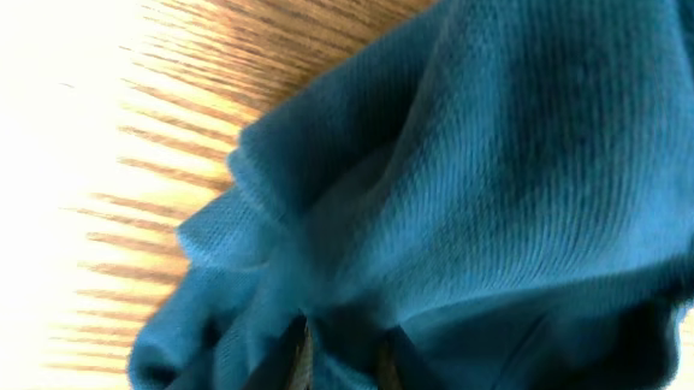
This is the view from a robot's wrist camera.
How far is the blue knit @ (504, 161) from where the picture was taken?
3.1 inches
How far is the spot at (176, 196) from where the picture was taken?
3.6 inches
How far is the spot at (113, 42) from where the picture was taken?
2.9 inches
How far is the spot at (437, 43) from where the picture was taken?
3.1 inches
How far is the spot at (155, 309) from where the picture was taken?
4.2 inches
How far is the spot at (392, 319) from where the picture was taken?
3.3 inches
